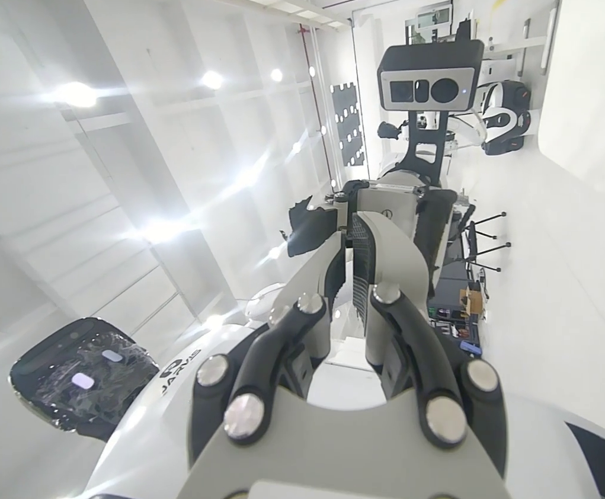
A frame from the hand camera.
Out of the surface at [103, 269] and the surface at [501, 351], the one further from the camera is the surface at [103, 269].
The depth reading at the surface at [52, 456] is 3.3 m.
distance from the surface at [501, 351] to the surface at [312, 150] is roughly 5.9 m
